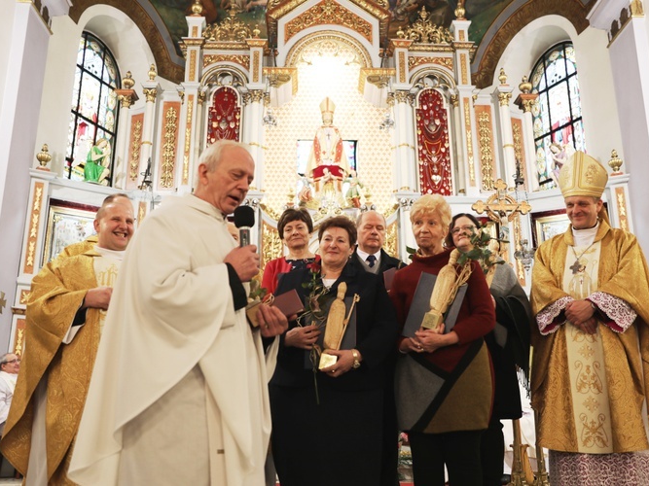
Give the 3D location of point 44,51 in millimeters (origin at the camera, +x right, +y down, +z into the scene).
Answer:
(-3621, -2483, 7669)

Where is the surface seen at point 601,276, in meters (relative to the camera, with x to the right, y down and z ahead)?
(1.44, 0.17, 3.08)

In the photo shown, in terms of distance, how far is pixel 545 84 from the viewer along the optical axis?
1134 cm

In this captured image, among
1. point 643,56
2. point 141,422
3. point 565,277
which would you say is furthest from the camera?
point 643,56

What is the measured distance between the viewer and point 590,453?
282 centimetres

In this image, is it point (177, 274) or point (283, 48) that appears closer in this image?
point (177, 274)

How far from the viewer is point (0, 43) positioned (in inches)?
262

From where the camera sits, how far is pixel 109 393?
6.13 feet

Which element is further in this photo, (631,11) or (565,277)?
(631,11)

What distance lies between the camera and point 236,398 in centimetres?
180

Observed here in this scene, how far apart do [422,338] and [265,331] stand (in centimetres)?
79

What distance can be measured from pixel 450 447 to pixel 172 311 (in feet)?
4.57

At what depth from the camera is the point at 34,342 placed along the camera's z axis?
9.38 feet

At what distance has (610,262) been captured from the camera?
309cm

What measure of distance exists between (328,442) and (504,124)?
9211 millimetres

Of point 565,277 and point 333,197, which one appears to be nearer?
point 565,277

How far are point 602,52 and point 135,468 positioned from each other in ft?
33.5

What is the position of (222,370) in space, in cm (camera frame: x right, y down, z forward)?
(-31, 39, 182)

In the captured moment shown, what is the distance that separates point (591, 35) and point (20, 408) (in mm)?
10333

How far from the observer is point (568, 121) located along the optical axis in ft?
34.8

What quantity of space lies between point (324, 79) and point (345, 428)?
974cm

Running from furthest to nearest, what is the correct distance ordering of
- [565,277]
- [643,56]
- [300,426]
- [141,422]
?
[643,56] > [565,277] > [300,426] > [141,422]

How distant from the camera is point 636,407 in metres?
2.81
